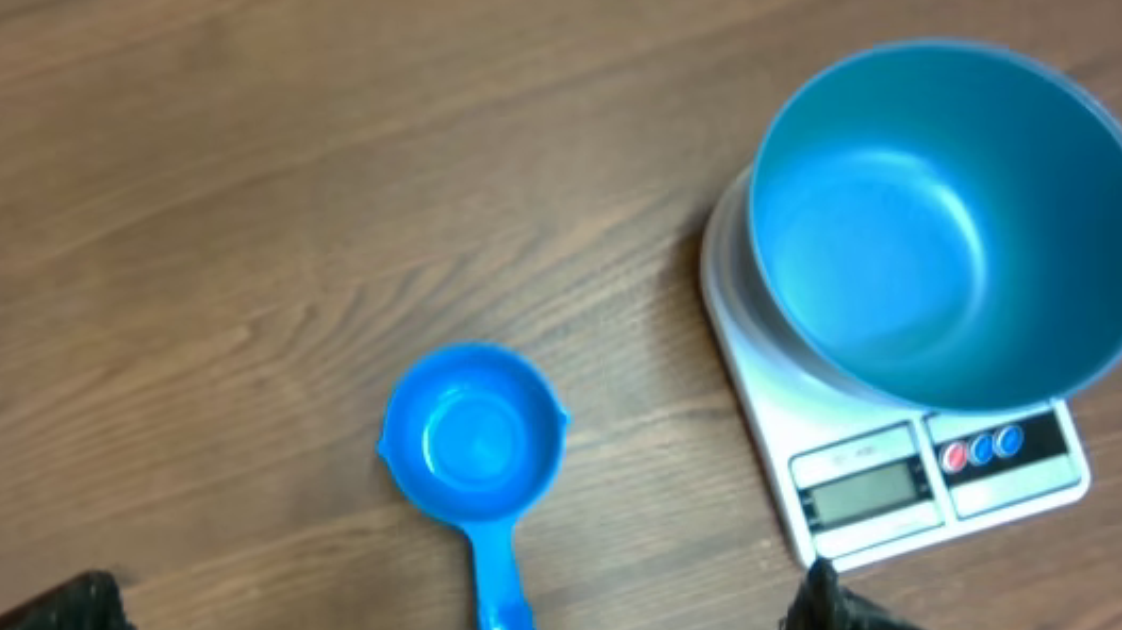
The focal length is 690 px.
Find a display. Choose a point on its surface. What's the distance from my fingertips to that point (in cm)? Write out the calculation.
Where the fingertips would meet: at (459, 610), depth: about 9.5 cm
Display: at (873, 490), depth: about 35.0 cm
Ahead = object depth - fingertip depth = 35.0 - 9.5 = 25.5 cm
Right of the fingertips: about 20.9 cm
Down from the fingertips: about 3.0 cm
Total distance = sqrt(ahead^2 + right^2 + down^2) = sqrt(25.5^2 + 20.9^2 + 3.0^2) = 33.1 cm
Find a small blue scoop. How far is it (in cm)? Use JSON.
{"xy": [475, 420], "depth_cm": 37.5}
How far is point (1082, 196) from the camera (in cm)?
30.6
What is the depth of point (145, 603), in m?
0.370
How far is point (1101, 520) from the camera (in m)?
0.361
